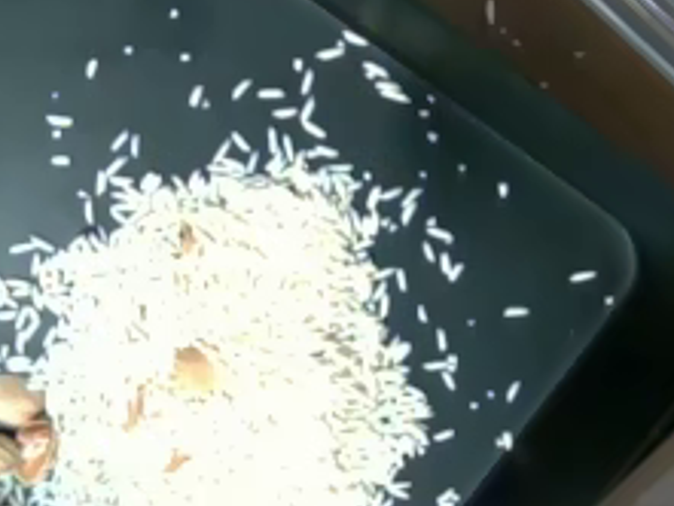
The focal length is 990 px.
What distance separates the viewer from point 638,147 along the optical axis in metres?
0.260

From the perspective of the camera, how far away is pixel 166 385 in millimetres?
259

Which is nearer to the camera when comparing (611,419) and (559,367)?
(611,419)

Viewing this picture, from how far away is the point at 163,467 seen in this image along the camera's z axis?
0.861 ft

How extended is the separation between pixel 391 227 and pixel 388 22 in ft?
0.170

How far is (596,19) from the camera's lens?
0.254 meters

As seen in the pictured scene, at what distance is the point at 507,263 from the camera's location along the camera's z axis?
262 millimetres

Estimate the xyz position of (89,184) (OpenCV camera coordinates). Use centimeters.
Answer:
(-6.4, -1.7, 25.4)

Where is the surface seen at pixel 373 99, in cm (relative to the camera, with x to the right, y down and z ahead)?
(0.9, -3.9, 25.5)

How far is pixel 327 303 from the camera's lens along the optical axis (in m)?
0.260

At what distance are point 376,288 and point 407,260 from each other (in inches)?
0.42

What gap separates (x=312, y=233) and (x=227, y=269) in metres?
0.024

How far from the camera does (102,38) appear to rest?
0.819ft

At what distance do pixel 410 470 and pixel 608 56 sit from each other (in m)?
0.121

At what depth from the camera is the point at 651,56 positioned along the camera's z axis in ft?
0.834

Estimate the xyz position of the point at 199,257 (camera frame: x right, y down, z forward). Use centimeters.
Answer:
(-3.6, 0.1, 25.6)

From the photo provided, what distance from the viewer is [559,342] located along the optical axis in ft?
0.874

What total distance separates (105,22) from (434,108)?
85mm

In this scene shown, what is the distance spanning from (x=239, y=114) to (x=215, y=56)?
16 mm
